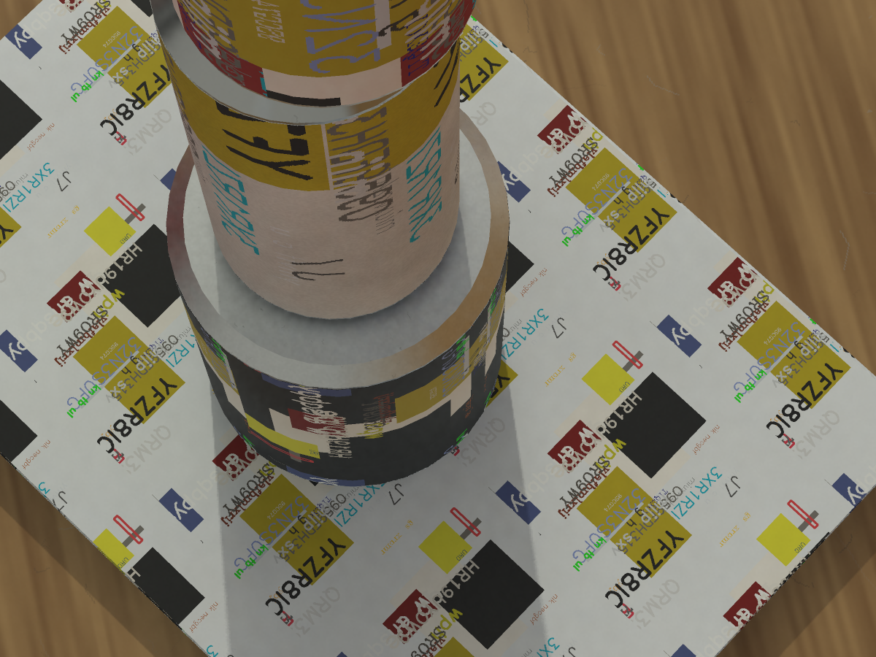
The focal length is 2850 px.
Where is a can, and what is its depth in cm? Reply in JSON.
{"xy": [322, 182], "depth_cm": 51.1}
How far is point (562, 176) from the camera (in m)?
0.729
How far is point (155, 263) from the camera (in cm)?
72.3
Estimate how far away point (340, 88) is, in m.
0.463
